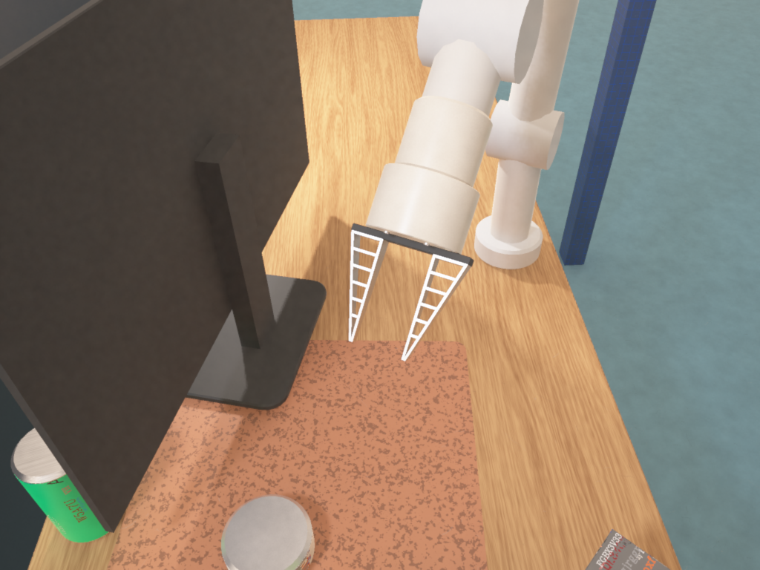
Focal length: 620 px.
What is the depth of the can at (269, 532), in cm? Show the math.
Real size ≈ 8.4 cm
Edges: (223, 532), (312, 532)
Size in pixels = 312 - 223 = 89 px
Distance from the camera = focal length × real size / size in pixels = 620 × 8.4 / 89 = 58.5 cm
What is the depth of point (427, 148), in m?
0.473
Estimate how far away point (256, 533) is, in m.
0.584
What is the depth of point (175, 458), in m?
0.683
